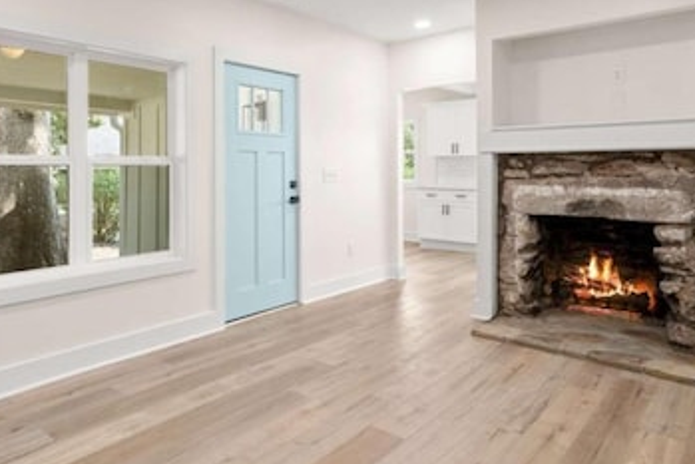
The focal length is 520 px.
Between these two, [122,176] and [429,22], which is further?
[429,22]

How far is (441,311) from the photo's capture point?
16.0ft

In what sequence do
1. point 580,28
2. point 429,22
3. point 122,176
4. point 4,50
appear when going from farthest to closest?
1. point 429,22
2. point 580,28
3. point 122,176
4. point 4,50

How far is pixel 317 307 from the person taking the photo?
4.84m

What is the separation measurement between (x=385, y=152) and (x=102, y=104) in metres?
3.35

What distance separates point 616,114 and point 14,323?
4.45 metres

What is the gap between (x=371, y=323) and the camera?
174 inches

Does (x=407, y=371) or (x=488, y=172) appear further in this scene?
(x=488, y=172)

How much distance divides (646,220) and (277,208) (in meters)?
2.74

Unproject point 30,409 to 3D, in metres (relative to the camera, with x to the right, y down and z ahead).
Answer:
(-1.69, 0.94, 2.65)

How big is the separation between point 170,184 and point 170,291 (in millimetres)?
800

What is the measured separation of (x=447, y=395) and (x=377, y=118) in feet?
11.1

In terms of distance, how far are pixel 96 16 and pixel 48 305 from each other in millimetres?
1843

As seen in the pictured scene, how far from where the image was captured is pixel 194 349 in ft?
11.9

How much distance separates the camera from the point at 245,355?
11.7ft

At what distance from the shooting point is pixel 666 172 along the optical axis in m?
3.90

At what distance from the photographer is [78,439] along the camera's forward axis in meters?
2.41

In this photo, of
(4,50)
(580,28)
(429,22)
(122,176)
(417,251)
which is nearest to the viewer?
(4,50)

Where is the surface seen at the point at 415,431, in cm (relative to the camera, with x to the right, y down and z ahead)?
(29, 93, 272)

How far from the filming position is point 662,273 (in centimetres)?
405

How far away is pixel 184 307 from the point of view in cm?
380

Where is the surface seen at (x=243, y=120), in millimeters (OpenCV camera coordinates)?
(-894, -954, 4218)

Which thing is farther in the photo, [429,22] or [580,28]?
[429,22]
